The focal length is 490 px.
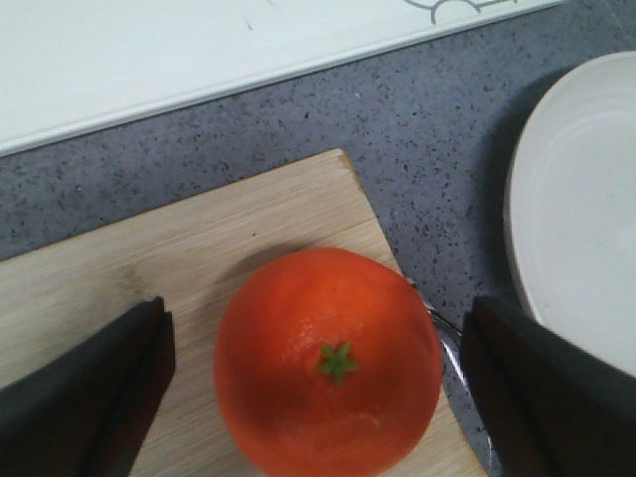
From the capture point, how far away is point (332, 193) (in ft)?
0.67

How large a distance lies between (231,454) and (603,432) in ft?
0.44

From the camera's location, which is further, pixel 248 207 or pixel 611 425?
pixel 248 207

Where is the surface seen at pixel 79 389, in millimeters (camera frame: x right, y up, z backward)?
(-36, -26, -73)

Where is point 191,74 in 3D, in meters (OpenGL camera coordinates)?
(-0.055, 0.062, -0.211)

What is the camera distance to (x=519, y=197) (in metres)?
0.23

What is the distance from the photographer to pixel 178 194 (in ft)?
0.66

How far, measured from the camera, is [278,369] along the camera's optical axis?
129mm

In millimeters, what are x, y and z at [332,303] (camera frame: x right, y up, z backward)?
(4, -24, -136)

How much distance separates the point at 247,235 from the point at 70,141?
0.08 m

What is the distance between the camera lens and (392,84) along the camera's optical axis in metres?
0.24

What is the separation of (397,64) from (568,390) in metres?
0.20

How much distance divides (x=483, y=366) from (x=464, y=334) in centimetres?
1.1

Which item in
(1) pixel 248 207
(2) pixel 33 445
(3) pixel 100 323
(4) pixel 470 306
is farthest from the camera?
(4) pixel 470 306

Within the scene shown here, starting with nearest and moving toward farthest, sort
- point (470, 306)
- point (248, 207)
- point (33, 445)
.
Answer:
point (33, 445) < point (248, 207) < point (470, 306)

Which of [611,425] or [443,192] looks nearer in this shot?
[611,425]

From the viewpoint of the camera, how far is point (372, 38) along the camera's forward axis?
240 millimetres

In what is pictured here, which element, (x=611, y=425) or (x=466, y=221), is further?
(x=466, y=221)

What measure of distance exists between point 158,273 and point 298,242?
0.05m

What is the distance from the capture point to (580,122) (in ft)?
0.85

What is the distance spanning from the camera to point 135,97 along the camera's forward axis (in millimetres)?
202

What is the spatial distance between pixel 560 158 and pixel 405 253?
10.2 cm

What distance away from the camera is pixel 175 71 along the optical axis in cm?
21.1
